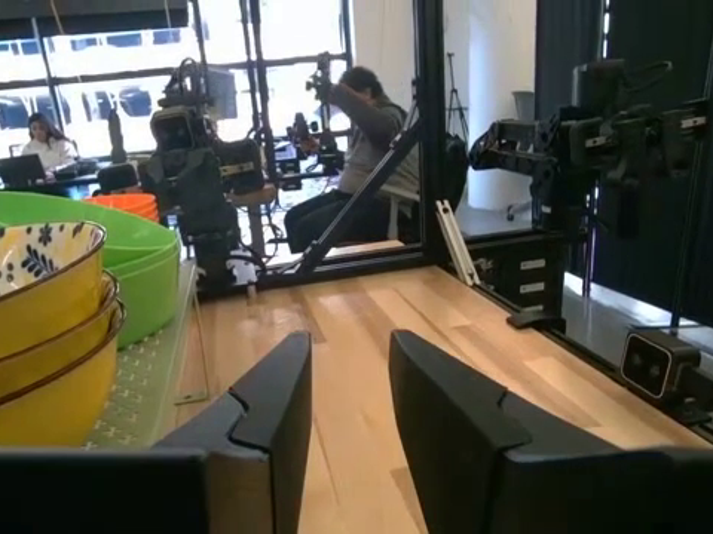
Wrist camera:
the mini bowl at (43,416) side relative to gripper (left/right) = left
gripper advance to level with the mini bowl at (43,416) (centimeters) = 2.4
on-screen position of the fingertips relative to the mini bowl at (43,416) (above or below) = above
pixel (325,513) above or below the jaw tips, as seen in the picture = below
